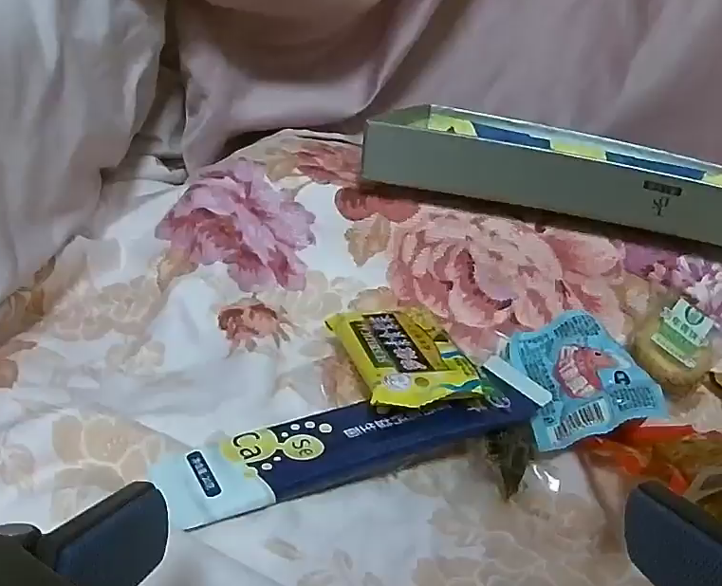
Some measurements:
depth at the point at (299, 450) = 0.27 m
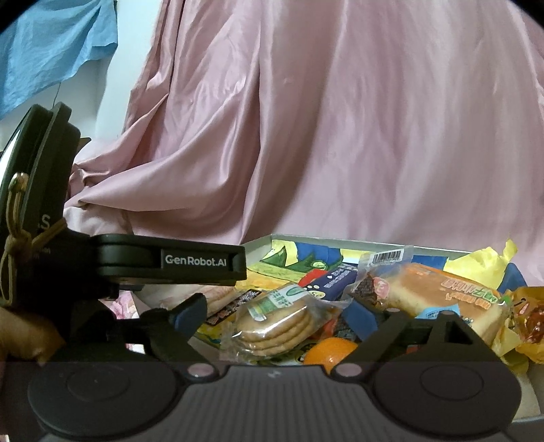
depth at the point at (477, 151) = 0.27 m
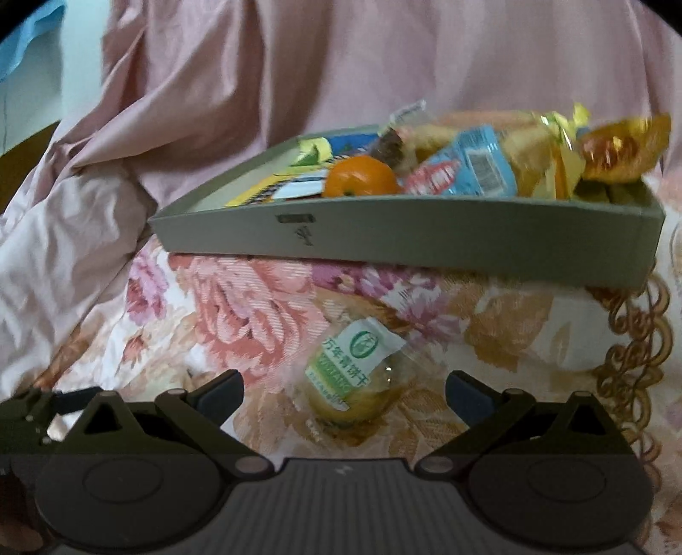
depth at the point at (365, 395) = 0.15 m
